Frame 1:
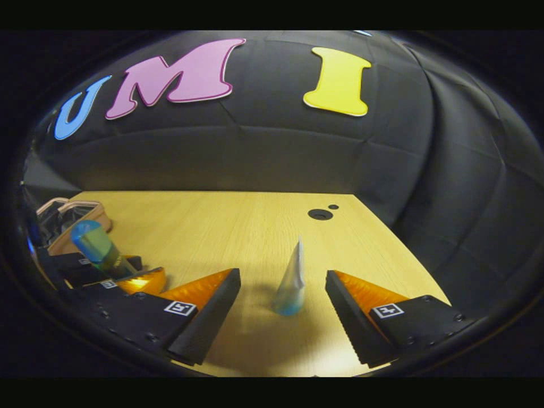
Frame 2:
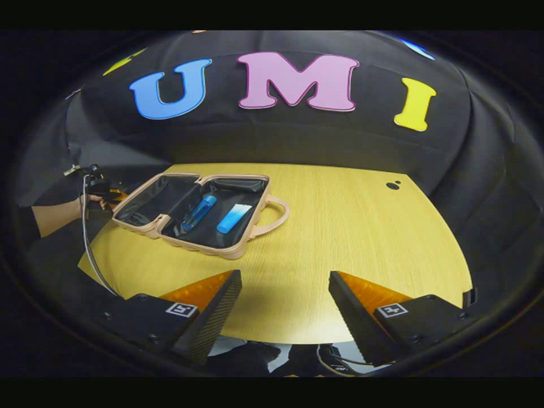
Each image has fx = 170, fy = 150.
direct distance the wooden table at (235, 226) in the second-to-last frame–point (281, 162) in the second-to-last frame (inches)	8.9
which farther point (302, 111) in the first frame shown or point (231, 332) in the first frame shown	point (302, 111) in the first frame shown
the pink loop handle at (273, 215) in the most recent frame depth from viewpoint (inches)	18.0
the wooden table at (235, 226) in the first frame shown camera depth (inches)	12.7
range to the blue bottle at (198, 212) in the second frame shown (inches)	18.0
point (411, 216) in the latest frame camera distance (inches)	16.8
